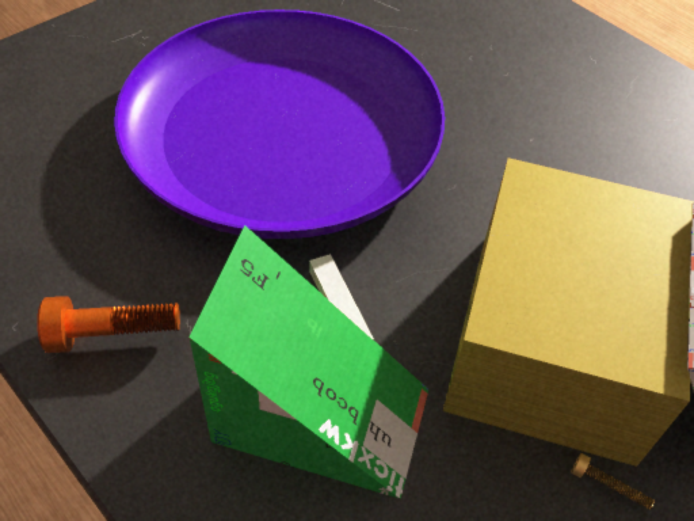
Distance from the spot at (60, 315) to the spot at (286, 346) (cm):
13 centimetres
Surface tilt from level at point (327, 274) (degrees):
1 degree
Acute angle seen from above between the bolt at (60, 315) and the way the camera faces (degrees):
81 degrees
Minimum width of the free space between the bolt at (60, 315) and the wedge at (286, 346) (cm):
4 centimetres
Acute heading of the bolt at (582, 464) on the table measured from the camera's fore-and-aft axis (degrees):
61 degrees
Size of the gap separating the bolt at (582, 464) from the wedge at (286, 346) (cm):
8 centimetres
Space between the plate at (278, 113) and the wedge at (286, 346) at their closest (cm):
6 centimetres
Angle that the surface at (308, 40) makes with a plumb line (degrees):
58 degrees
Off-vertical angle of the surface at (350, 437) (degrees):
45 degrees
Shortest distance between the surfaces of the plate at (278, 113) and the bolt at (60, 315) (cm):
6 centimetres
